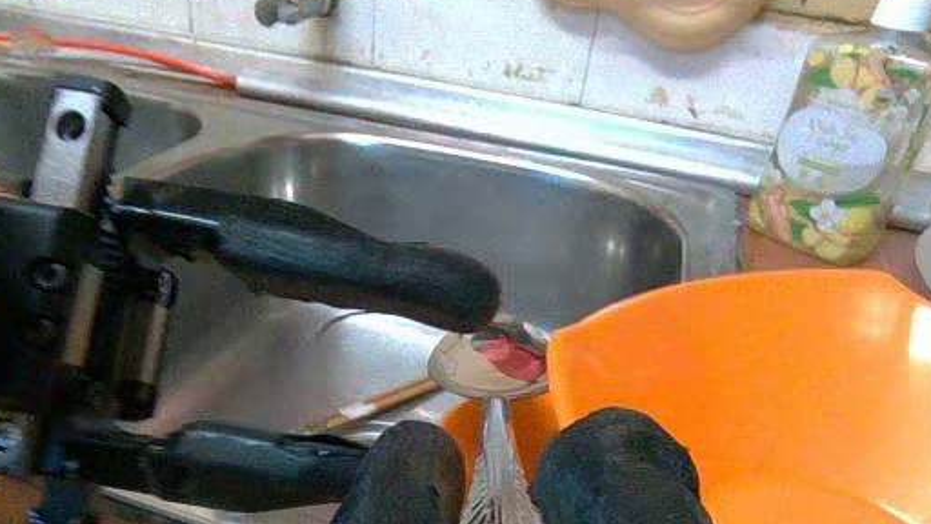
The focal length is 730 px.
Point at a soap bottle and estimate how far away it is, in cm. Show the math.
Pixel: (873, 90)
Opposite edges: (803, 64), (929, 126)
Size in the image = √((929 - 803)² + (126 - 64)²) = 140 px
True size ≈ 7.9 cm
Distance from the camera = focal length · true size / size in the image = 730 · 7.9 / 140 = 41.2 cm
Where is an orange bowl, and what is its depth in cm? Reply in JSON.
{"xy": [846, 412], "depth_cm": 25.7}
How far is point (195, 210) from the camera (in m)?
0.155
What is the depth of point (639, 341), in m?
0.239
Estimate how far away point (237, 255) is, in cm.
15.5
